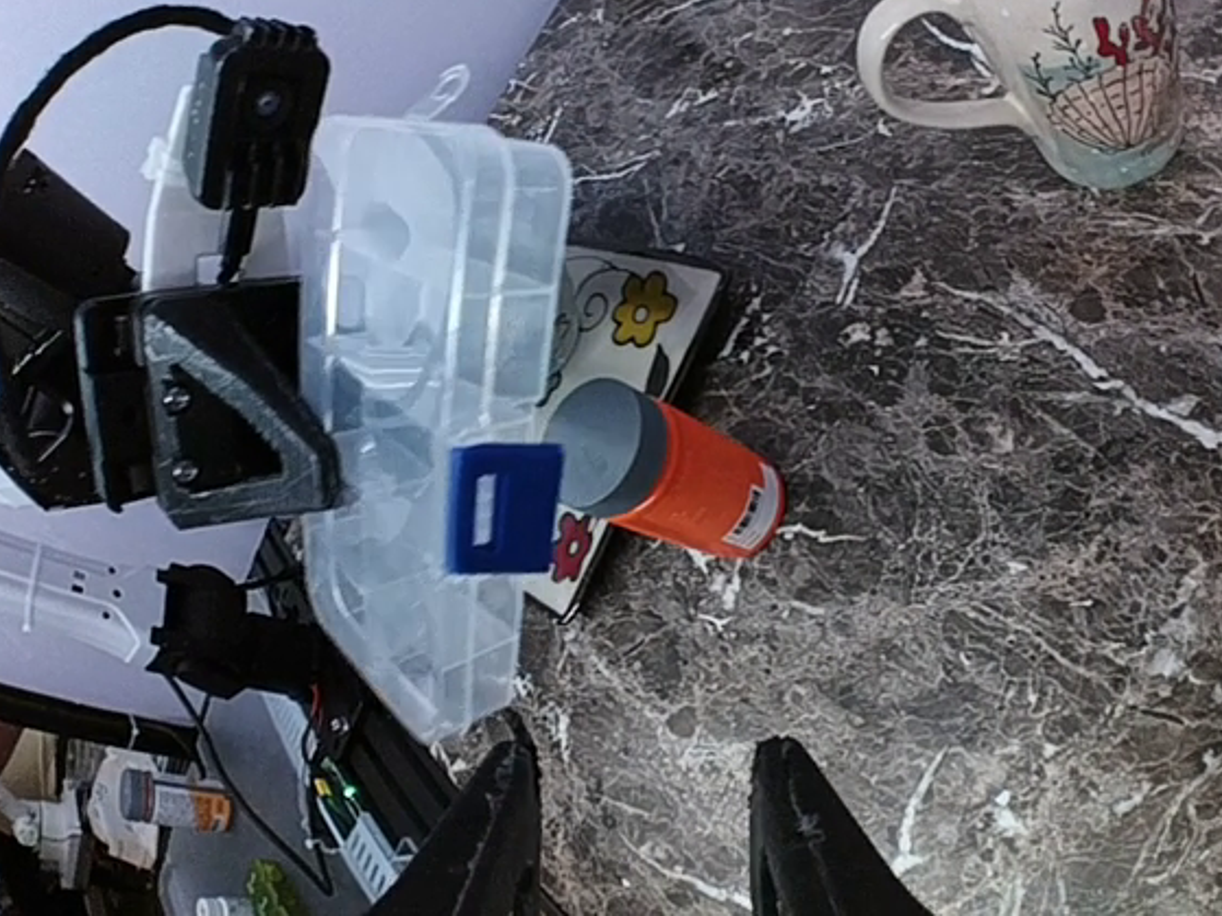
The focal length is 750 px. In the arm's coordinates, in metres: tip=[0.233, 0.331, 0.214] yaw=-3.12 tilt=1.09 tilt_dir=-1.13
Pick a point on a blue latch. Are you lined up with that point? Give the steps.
Blue latch: pixel (503, 488)
Spot straight below the gripper: (995, 740)
Offset right in the image ≈ -0.026 m
Offset up in the image ≈ 0.048 m
Image right, in the arm's axes = (cos(yaw), sin(yaw)) = (cos(-3.12), sin(-3.12)) = (-1.000, -0.022)
Image up, in the arm's axes = (-sin(yaw), cos(yaw)) = (0.022, -1.000)
Move = offset right × image right + offset up × image up = -0.026 × (-1.000, -0.022) + 0.048 × (0.022, -1.000) = (0.027, -0.047) m
New position = tip + move = (0.233, 0.331) + (0.027, -0.047) = (0.260, 0.284) m
Distance to move = √(0.027² + (-0.047)²) = 0.054 m
Lined up (within 0.02 m)? 0.054 ≥ 0.02, so no
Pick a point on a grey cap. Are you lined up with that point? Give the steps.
Grey cap: pixel (606, 425)
Spot straight below the gripper: (995, 740)
Offset right in the image ≈ -0.097 m
Offset up in the image ≈ 0.122 m
Image right, in the arm's axes = (cos(yaw), sin(yaw)) = (cos(-3.12), sin(-3.12)) = (-1.000, -0.022)
Image up, in the arm's axes = (-sin(yaw), cos(yaw)) = (0.022, -1.000)
Move = offset right × image right + offset up × image up = -0.097 × (-1.000, -0.022) + 0.122 × (0.022, -1.000) = (0.100, -0.120) m
New position = tip + move = (0.233, 0.331) + (0.100, -0.120) = (0.333, 0.211) m
Distance to move = √(0.100² + (-0.120)²) = 0.156 m
Lined up (within 0.02 m)? 0.156 ≥ 0.02, so no
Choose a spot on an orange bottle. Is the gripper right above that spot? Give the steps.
Orange bottle: pixel (654, 473)
Spot straight below the gripper: (995, 740)
Offset right in the image ≈ -0.086 m
Offset up in the image ≈ 0.104 m
Image right, in the arm's axes = (cos(yaw), sin(yaw)) = (cos(-3.12), sin(-3.12)) = (-1.000, -0.022)
Image up, in the arm's axes = (-sin(yaw), cos(yaw)) = (0.022, -1.000)
Move = offset right × image right + offset up × image up = -0.086 × (-1.000, -0.022) + 0.104 × (0.022, -1.000) = (0.088, -0.102) m
New position = tip + move = (0.233, 0.331) + (0.088, -0.102) = (0.321, 0.229) m
Distance to move = √(0.088² + (-0.102)²) = 0.135 m
Lined up (within 0.02 m)? 0.135 ≥ 0.02, so no
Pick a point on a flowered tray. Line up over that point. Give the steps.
Flowered tray: pixel (641, 309)
Spot straight below the gripper: (995, 740)
Offset right in the image ≈ -0.158 m
Offset up in the image ≈ 0.251 m
Image right, in the arm's axes = (cos(yaw), sin(yaw)) = (cos(-3.12), sin(-3.12)) = (-1.000, -0.022)
Image up, in the arm's axes = (-sin(yaw), cos(yaw)) = (0.022, -1.000)
Move = offset right × image right + offset up × image up = -0.158 × (-1.000, -0.022) + 0.251 × (0.022, -1.000) = (0.164, -0.248) m
New position = tip + move = (0.233, 0.331) + (0.164, -0.248) = (0.397, 0.083) m
Distance to move = √(0.164² + (-0.248)²) = 0.297 m
Lined up to begin with (within 0.02 m)? 0.297 ≥ 0.02, so no
